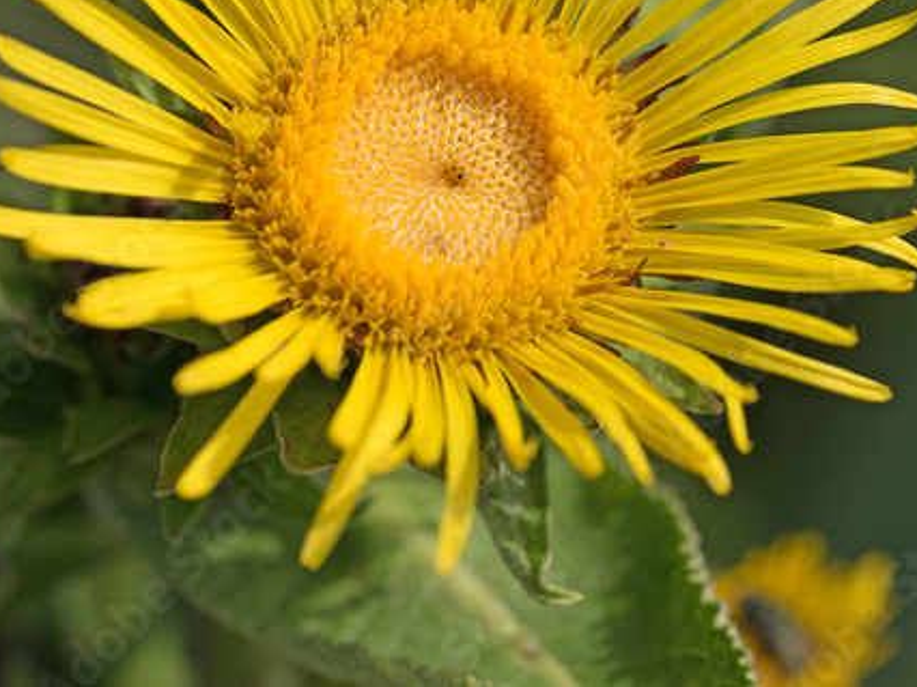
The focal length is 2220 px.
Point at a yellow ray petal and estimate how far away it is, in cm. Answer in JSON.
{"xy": [745, 349], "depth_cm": 15.5}
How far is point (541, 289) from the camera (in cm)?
17.2
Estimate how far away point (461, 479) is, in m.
0.148
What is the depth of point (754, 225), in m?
0.167
